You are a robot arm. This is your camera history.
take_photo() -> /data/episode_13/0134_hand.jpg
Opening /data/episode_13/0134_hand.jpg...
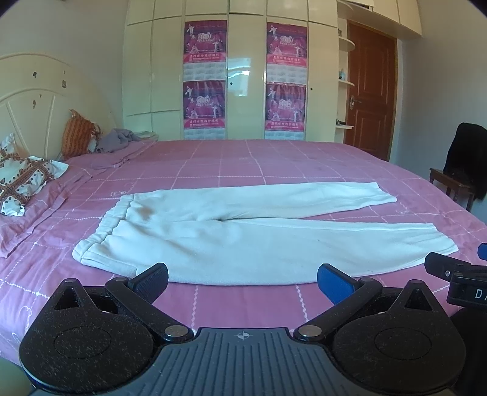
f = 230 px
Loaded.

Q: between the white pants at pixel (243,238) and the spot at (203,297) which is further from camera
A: white pants at pixel (243,238)
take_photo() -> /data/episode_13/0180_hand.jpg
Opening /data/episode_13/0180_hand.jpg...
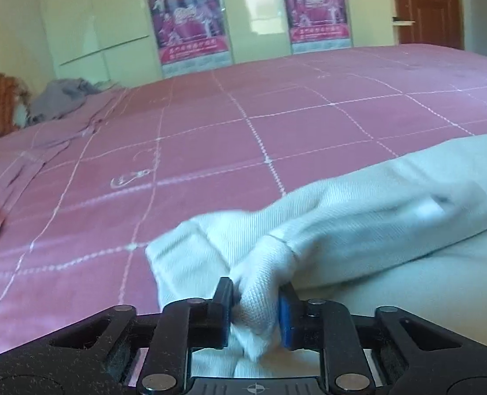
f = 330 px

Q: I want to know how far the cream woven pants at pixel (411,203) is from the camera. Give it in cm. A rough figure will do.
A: 17
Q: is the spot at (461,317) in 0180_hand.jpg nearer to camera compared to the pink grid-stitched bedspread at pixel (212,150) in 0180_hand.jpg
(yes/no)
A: yes
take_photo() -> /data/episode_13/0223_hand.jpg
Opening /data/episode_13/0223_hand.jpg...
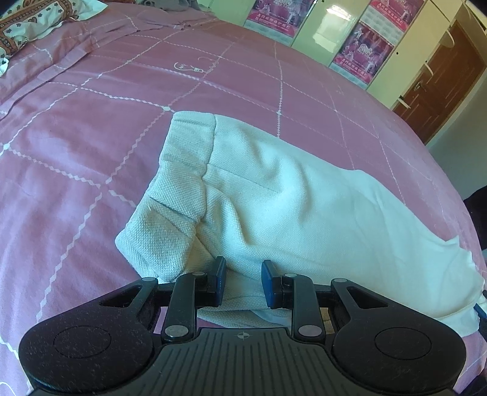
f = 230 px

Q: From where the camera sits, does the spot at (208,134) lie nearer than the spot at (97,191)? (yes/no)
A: no
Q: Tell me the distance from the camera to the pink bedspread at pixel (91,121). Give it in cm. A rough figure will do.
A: 19
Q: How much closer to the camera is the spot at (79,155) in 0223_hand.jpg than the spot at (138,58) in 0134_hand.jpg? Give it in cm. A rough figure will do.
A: 146
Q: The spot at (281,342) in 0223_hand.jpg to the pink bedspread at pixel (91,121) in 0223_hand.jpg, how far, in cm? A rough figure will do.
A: 26
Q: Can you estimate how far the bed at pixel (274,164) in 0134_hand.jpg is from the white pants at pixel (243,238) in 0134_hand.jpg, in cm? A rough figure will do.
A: 54
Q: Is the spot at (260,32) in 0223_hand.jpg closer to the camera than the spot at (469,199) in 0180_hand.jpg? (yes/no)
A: no
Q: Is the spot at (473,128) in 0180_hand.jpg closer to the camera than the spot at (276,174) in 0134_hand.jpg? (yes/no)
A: yes
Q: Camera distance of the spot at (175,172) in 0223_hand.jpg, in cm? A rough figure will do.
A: 14
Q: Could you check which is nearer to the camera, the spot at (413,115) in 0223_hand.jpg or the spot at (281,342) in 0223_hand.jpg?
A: spot at (281,342) in 0223_hand.jpg
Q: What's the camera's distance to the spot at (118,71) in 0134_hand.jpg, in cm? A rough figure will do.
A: 157
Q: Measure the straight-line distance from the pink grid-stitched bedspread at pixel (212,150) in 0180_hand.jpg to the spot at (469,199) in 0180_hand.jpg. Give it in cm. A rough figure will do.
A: 35
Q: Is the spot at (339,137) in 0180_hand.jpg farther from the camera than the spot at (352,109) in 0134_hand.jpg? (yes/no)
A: no
